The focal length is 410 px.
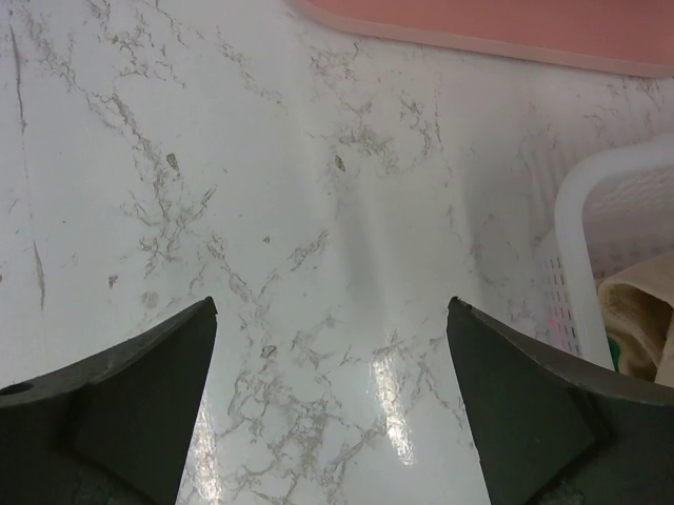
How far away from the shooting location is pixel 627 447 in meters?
0.059

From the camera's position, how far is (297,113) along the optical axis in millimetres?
321

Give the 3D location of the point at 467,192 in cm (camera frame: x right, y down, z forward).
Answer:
(10.1, -4.7, 31.5)

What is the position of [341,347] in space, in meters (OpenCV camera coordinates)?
(0.005, 0.069, 0.302)

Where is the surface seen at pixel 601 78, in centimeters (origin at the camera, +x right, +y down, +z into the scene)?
(21.4, -14.0, 32.6)

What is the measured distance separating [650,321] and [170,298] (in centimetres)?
29.2

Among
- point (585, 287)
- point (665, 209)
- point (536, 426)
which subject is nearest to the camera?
point (536, 426)

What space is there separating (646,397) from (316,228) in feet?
0.841

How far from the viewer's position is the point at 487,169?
0.317 m

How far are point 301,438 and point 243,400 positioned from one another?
0.164 ft

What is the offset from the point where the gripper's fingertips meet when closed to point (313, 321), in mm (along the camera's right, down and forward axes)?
(-14, 29, 155)

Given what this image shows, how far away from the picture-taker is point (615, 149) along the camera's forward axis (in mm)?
216

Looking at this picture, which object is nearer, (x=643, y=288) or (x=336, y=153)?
(x=643, y=288)

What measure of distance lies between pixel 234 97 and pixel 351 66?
95 mm

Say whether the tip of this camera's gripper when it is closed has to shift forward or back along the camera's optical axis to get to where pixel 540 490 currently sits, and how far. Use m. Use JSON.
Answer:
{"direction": "back", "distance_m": 0.065}

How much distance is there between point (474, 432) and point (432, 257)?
7.61 inches

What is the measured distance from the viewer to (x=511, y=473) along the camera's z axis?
9.8 cm

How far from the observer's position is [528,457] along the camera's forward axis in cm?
8.9

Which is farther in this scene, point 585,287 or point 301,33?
point 301,33

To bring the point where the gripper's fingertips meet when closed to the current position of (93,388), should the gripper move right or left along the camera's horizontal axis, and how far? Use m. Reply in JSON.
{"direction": "left", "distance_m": 0.043}

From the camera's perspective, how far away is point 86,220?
1.017 ft

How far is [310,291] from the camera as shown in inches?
12.04

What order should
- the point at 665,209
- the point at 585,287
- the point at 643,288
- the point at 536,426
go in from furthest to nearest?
the point at 665,209 → the point at 585,287 → the point at 643,288 → the point at 536,426

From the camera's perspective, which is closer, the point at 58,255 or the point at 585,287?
the point at 585,287

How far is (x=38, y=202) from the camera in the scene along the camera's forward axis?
0.311 m

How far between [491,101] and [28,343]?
39.6 centimetres

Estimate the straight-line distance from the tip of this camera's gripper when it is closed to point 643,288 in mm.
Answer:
141
